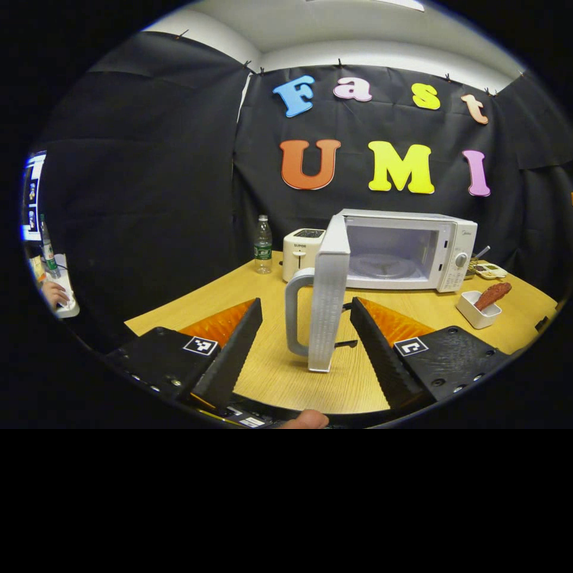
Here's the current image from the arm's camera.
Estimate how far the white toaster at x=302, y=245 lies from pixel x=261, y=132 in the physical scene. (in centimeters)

77.0 centimeters.

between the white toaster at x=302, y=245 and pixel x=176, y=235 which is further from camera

Pixel x=176, y=235.

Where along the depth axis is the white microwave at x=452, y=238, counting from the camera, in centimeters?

34.4 centimeters.

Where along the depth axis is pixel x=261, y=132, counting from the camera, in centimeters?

95.2 centimeters.

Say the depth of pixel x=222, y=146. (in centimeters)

87.7 centimeters.

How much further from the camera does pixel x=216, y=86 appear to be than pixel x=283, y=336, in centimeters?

47.2 centimeters.

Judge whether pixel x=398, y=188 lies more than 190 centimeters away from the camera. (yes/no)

No.

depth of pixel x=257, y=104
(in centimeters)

95.3 centimeters.

